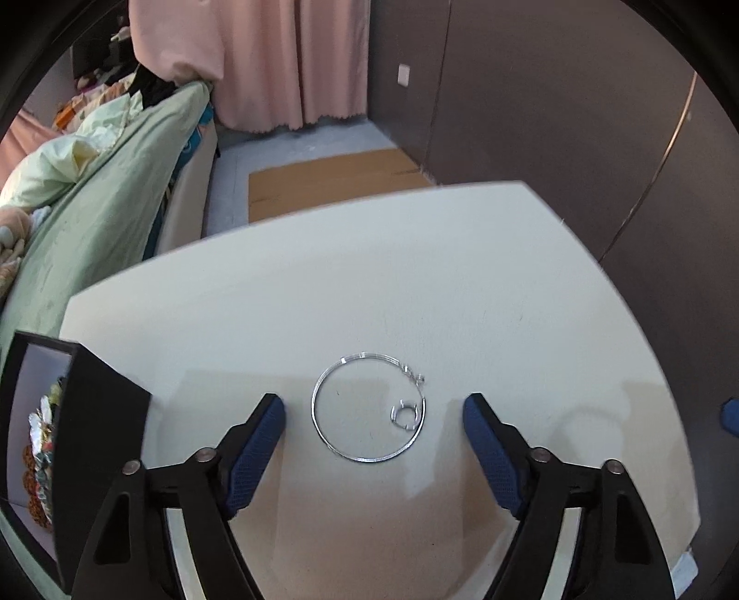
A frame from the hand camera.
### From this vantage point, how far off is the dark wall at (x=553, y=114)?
38.8 cm

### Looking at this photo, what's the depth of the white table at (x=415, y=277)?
15.9 cm

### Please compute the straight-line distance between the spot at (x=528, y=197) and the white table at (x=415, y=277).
15.1 cm

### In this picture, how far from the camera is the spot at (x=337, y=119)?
132.8 cm

